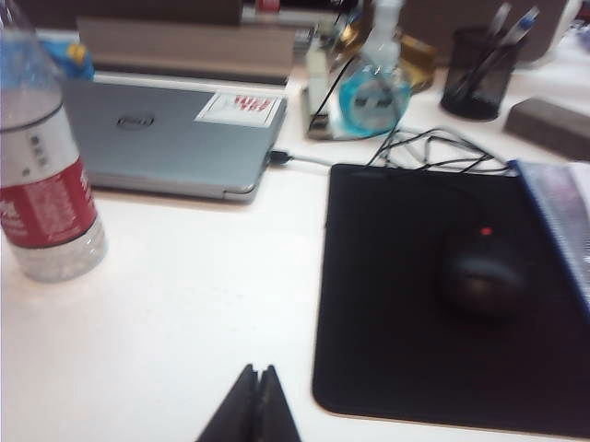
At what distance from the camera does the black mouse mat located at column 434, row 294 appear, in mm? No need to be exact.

319

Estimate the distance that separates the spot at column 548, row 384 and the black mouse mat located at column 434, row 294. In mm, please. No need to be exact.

90

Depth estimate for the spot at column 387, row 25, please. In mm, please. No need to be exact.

464

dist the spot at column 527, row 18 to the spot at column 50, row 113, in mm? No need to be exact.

509

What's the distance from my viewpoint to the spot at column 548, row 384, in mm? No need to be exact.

263

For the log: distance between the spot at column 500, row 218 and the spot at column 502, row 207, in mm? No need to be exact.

21

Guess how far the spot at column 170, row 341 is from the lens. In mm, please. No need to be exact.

283

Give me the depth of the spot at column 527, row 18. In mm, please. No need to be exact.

491

